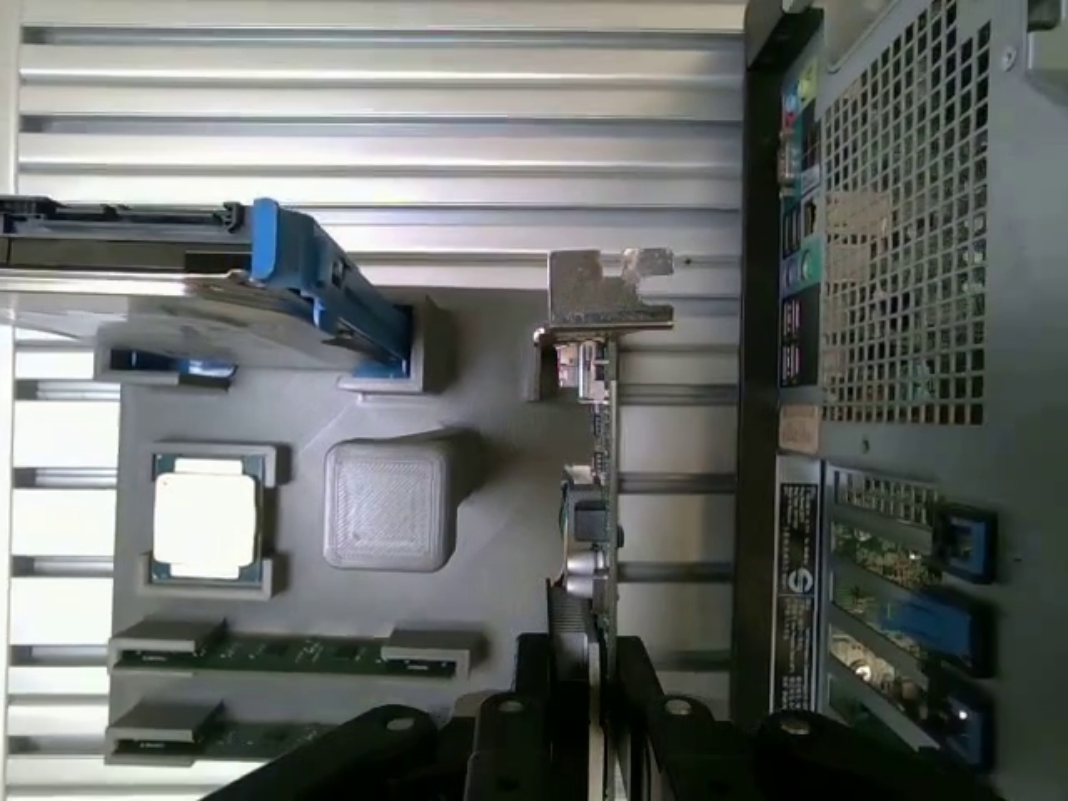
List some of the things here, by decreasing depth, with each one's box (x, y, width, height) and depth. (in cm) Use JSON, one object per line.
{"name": "grey plastic tray", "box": [110, 290, 481, 433], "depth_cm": 28.0}
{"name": "grey plastic block", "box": [150, 441, 139, 48], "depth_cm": 27.0}
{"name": "grey plastic block", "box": [139, 552, 141, 49], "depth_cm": 26.9}
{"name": "grey plastic block", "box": [382, 629, 104, 50], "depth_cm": 26.3}
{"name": "grey plastic block", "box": [105, 701, 119, 65], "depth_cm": 26.2}
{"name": "grey plastic block", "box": [108, 617, 119, 52], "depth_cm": 26.0}
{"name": "grey plastic block", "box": [337, 295, 117, 100], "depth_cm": 25.3}
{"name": "grey plastic block", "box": [93, 340, 139, 52], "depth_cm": 24.2}
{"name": "grey plastic block", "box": [324, 429, 155, 143], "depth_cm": 14.1}

